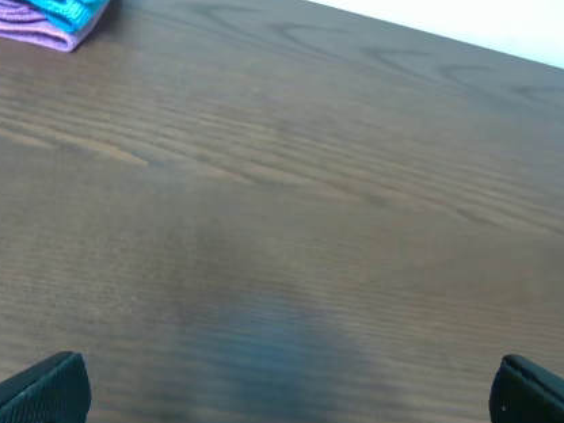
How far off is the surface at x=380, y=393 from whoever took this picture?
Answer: I'd say 9.2 inches.
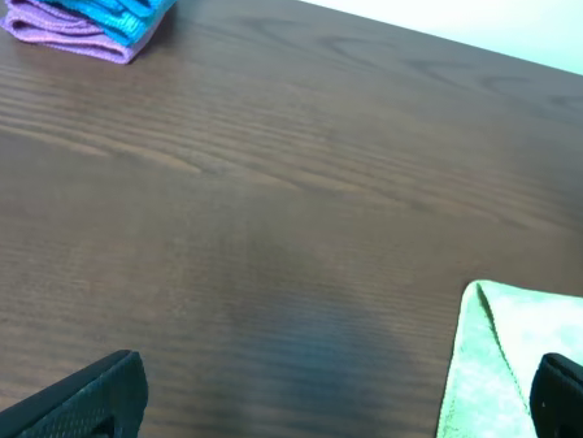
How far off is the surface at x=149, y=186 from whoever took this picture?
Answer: I'd say 11.7 inches.
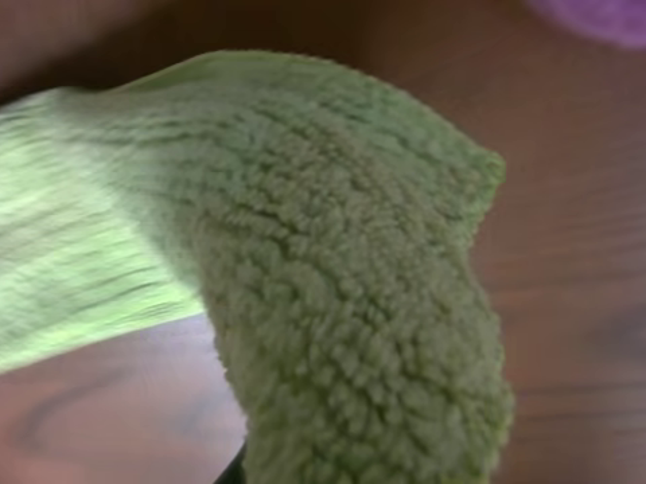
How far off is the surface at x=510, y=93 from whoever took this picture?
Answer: I'd say 6.4 inches.
